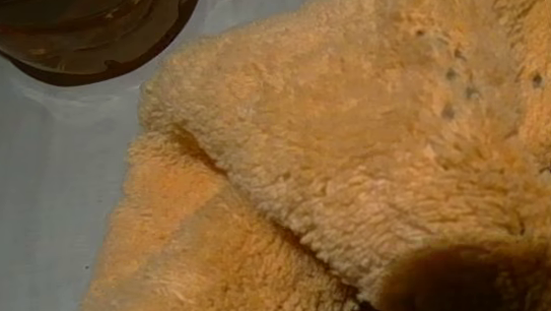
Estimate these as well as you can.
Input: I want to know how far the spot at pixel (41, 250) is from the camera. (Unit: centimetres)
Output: approximately 19.2 cm
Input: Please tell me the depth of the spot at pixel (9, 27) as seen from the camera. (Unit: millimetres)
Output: approximately 193 mm
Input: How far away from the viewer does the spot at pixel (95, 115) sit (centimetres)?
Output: approximately 20.7 cm
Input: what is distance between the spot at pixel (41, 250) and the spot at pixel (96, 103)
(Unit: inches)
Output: approximately 1.8 in
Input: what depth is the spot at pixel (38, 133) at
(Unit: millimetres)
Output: approximately 211 mm
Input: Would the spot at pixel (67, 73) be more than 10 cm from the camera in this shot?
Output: yes
